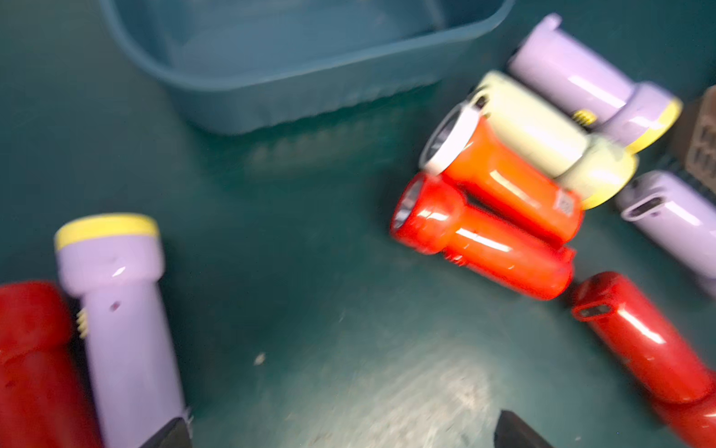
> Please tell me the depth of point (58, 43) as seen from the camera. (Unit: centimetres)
Estimated at 19.9 cm.
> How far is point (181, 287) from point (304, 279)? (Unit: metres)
Just about 0.077 m.
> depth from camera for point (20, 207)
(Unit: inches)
Approximately 6.9 in.
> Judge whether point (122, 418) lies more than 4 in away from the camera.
Yes
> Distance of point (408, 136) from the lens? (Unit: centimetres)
24.0 cm.
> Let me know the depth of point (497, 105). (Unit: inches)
It's about 8.9 in away.
